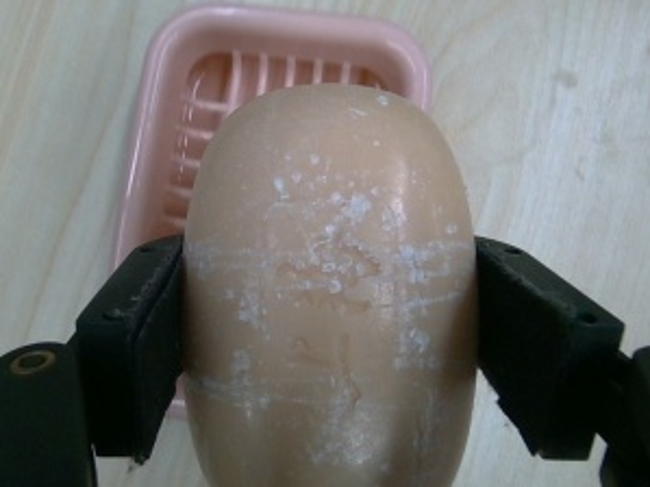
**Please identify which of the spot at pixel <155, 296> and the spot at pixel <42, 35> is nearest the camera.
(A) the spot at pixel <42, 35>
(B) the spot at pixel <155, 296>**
(B)

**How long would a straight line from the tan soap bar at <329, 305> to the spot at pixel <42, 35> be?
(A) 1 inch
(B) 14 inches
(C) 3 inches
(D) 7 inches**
(D)

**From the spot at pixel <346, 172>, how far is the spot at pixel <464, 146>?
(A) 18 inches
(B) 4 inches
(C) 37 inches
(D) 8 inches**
(B)

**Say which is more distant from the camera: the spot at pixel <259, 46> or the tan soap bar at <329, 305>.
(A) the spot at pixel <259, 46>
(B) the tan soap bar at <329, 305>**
(A)

